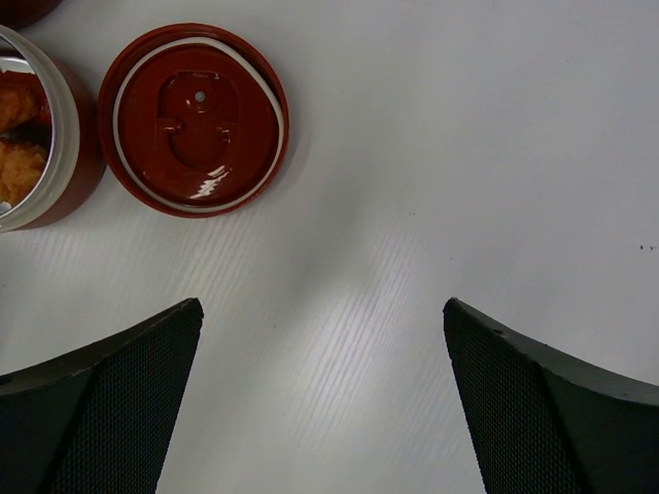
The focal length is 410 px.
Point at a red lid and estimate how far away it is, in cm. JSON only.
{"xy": [193, 110], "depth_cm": 25.3}
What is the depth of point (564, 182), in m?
0.273
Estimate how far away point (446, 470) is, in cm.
28.9
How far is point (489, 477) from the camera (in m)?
0.108
